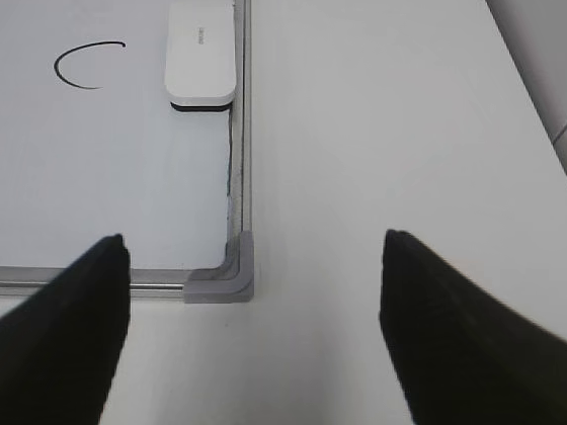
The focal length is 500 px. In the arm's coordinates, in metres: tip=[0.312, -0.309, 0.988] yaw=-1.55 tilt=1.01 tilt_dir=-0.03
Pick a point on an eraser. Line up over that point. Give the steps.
Eraser: pixel (200, 52)
Where the gripper would land: (221, 403)
Gap right in the image ≈ -0.026 m
Gap up in the image ≈ 0.290 m
Image right, in the arm's axes = (cos(yaw), sin(yaw)) = (cos(-1.55), sin(-1.55)) = (0.021, -1.000)
Image up, in the arm's axes = (-sin(yaw), cos(yaw)) = (1.000, 0.021)
Move = gap right · image right + gap up · image up = -0.026 · (0.021, -1.000) + 0.290 · (1.000, 0.021) = (0.289, 0.032) m
Target = tip + move = (0.312, -0.309) + (0.289, 0.032) = (0.601, -0.277) m
Length of the move = √(0.289² + 0.032²) = 0.291 m
Lined up before moving (within 0.02 m)? 0.291 ≥ 0.02, so no
